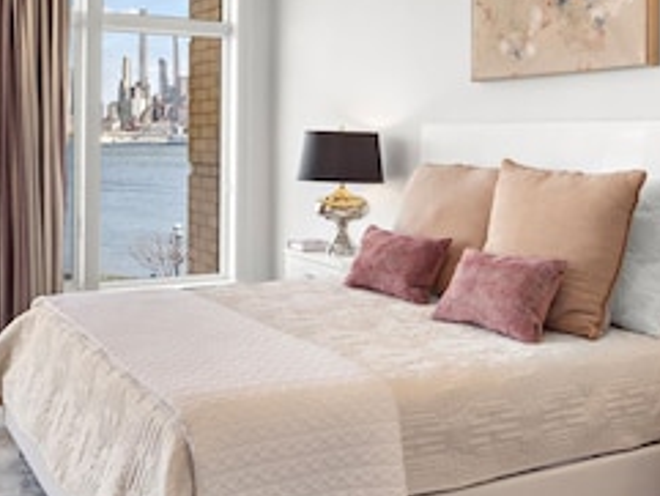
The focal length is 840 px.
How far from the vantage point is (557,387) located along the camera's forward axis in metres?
2.64

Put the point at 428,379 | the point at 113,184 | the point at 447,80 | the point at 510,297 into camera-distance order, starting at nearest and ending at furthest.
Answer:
1. the point at 428,379
2. the point at 510,297
3. the point at 447,80
4. the point at 113,184

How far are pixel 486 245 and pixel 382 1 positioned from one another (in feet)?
6.13

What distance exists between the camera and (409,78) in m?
4.60

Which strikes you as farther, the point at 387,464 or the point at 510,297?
the point at 510,297

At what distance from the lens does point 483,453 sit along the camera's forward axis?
8.14 ft

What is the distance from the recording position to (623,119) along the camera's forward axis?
3560mm

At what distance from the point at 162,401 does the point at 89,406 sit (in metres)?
0.44

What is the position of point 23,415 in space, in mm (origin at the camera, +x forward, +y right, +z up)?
(2854, -1064, -577)

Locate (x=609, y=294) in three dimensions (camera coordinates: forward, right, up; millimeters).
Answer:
(3037, 908, -139)

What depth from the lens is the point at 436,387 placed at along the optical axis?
95.0 inches

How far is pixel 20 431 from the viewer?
9.64 feet

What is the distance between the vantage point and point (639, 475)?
2858 millimetres

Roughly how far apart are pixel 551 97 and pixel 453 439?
1943 mm

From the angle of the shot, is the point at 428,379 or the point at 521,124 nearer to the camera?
the point at 428,379

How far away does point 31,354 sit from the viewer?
9.82 ft

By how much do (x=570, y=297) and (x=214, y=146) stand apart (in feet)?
10.8

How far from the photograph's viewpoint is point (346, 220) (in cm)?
499

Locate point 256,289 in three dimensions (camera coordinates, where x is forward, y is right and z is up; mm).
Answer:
(3555, -323, -165)

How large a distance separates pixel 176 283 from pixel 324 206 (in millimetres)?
1313

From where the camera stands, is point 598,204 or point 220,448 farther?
point 598,204

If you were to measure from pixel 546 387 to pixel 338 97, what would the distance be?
2.90m

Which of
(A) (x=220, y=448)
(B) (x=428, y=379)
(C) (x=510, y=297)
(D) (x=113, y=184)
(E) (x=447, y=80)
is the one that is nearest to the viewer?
(A) (x=220, y=448)
